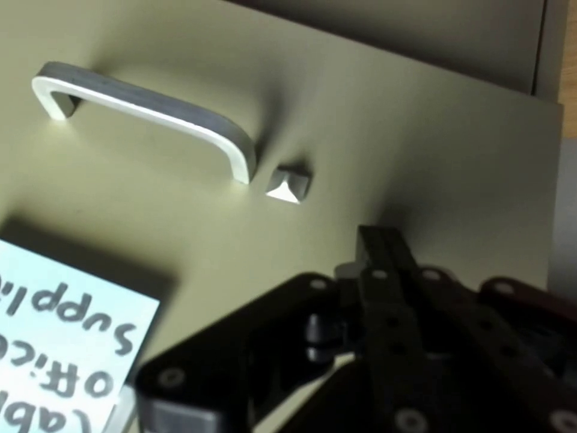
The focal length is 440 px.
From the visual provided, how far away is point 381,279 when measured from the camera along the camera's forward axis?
12.6 centimetres

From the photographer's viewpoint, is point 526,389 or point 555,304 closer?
point 526,389

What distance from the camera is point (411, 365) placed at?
0.085m

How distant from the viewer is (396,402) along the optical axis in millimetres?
73

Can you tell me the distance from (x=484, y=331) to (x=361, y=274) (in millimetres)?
41

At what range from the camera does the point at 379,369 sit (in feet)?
0.273

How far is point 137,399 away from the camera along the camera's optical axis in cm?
8.5

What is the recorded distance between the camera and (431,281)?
0.128m

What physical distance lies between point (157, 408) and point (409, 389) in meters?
0.046

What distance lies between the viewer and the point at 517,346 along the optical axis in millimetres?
91

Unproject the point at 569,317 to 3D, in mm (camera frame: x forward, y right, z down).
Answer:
(107, 68, 25)

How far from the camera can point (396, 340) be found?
9.3 centimetres

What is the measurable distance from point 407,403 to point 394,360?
15mm

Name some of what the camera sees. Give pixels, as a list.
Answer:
- silver handle (143,109)

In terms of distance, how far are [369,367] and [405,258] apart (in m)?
0.066

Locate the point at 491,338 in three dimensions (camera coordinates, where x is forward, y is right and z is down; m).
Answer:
(0.093, 0.043, 0.026)
